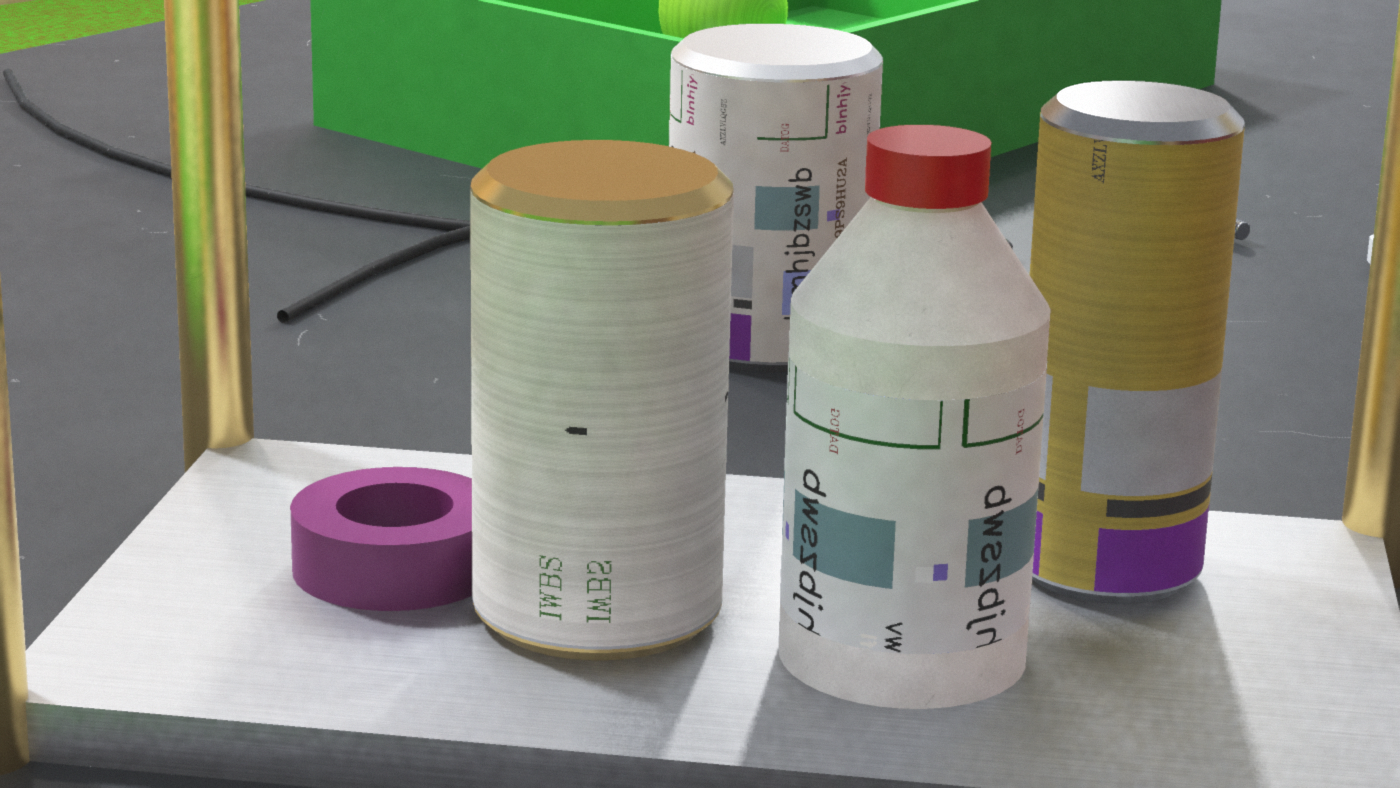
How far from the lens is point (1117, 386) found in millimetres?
714

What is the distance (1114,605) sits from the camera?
738 mm

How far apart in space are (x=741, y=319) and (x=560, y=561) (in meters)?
0.278

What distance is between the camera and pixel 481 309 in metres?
0.680

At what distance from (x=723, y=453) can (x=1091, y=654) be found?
0.109 metres

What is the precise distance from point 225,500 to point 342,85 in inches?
19.31

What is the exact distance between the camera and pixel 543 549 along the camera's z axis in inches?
26.99

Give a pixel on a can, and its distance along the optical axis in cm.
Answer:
(777, 157), 92.9 cm

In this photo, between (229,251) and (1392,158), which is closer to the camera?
(1392,158)

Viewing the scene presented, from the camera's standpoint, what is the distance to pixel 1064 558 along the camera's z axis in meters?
0.735

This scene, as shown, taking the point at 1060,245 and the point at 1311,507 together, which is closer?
the point at 1060,245

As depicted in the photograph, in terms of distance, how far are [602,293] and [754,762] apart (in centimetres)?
11.8

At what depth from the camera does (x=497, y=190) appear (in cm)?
66.8

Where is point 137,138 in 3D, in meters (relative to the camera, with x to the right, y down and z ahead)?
(-0.256, -0.116, 1.241)

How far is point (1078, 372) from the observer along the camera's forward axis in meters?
0.717

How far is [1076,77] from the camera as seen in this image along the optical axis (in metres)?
1.287

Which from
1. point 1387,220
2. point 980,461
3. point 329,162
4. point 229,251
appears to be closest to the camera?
point 980,461

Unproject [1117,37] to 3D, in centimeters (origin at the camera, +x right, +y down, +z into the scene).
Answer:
(20.0, -17.1, 130.7)
